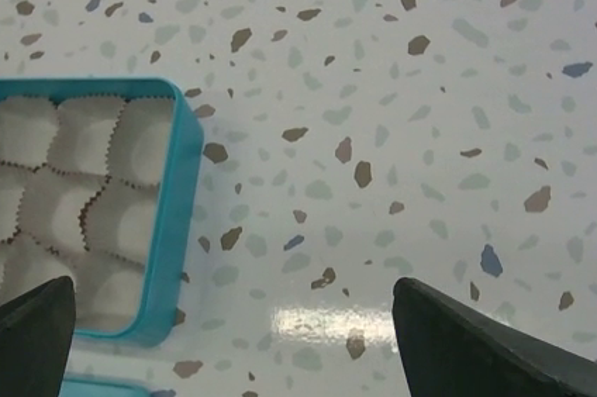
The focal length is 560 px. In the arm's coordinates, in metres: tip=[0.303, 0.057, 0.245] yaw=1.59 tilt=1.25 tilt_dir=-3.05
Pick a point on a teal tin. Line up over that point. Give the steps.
Teal tin: at (149, 328)
Spot straight below the gripper: (317, 376)
Gap right in the image ≈ -0.103 m
Gap up in the image ≈ 0.030 m
Image right, in the arm's axes = (cos(yaw), sin(yaw)) = (cos(1.59), sin(1.59)) = (-0.019, 1.000)
Image up, in the arm's axes = (-sin(yaw), cos(yaw)) = (-1.000, -0.019)
Move = gap right * image right + gap up * image up = -0.103 * (-0.019, 1.000) + 0.030 * (-1.000, -0.019) = (-0.028, -0.104) m
New position = tip + move = (0.303, 0.057) + (-0.028, -0.104) = (0.275, -0.047) m
Length of the move = sqrt((-0.028)^2 + (-0.104)^2) = 0.108 m
Lined up already (within 0.02 m)? 0.108 >= 0.02, so no
